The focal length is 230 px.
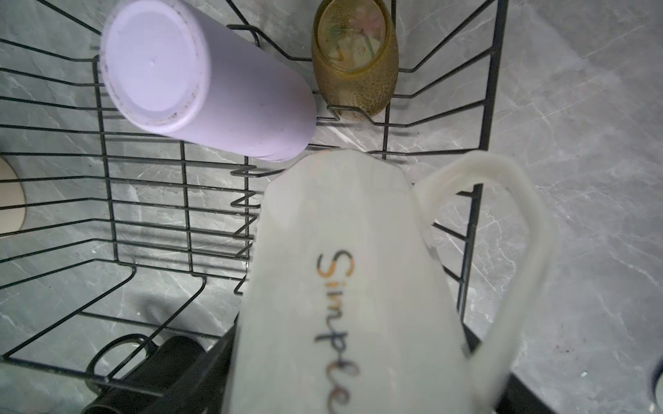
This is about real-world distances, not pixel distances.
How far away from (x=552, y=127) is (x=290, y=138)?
0.814 ft

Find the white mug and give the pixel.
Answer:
(340,268)

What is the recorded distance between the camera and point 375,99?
0.179 meters

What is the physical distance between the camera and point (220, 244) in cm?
28.9

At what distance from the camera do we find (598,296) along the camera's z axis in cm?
24.3

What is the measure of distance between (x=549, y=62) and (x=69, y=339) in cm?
69.9

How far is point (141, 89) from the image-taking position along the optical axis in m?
0.108

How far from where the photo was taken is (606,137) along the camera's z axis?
221mm

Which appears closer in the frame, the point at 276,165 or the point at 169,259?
the point at 276,165

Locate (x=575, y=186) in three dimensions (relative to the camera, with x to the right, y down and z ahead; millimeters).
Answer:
(226, -12, 231)

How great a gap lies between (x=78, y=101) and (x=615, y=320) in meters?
0.661

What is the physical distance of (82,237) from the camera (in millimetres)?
318

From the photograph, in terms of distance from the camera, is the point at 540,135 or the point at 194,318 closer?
the point at 540,135

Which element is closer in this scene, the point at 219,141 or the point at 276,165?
the point at 219,141

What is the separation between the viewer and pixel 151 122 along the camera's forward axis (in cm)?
11.0

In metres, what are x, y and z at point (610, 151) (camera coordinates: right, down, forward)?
(0.252, -0.043, 0.222)

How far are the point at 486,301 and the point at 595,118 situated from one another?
0.655 feet

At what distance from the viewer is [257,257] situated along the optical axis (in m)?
0.074
